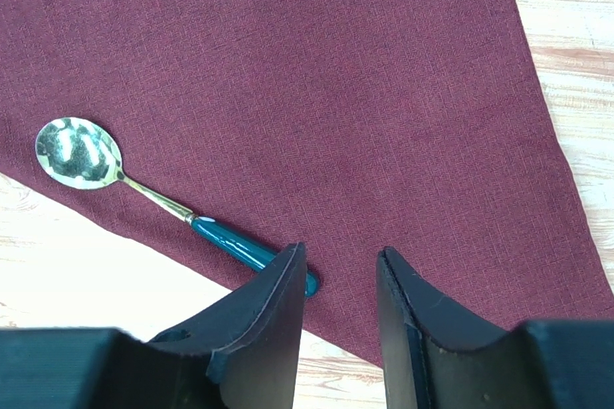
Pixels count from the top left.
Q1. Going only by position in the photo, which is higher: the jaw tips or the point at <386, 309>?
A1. The jaw tips

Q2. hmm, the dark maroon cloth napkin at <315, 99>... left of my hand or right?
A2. Left

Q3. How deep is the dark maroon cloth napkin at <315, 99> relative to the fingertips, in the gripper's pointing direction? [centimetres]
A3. 12.4 cm

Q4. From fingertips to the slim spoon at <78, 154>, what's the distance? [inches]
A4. 7.6 in

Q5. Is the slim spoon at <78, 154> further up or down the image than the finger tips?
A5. Up

